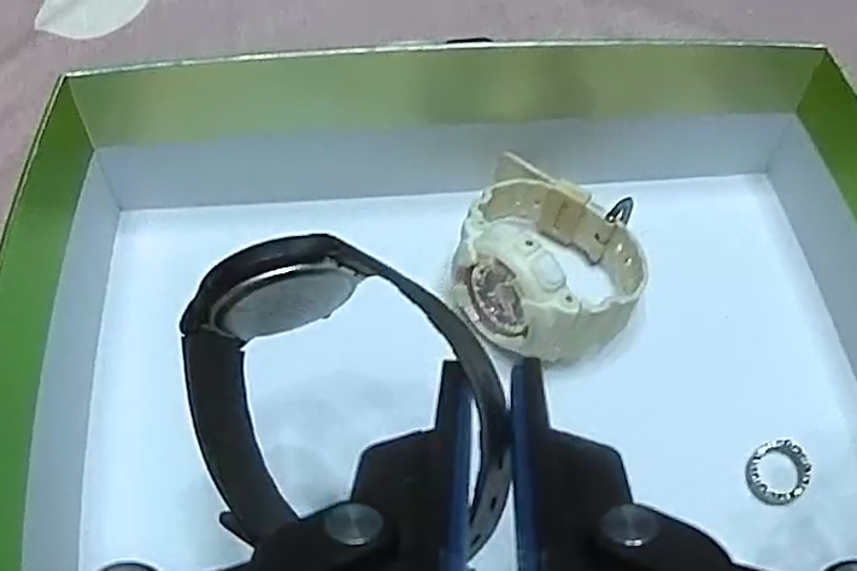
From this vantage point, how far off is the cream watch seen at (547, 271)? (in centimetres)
approximately 21.8 centimetres
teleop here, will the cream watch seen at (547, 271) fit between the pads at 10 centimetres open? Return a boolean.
true
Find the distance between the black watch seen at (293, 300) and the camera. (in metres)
approximately 0.132 metres
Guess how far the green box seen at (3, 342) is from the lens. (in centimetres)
approximately 16.1 centimetres
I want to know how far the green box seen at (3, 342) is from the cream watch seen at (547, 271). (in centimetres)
approximately 15.6 centimetres
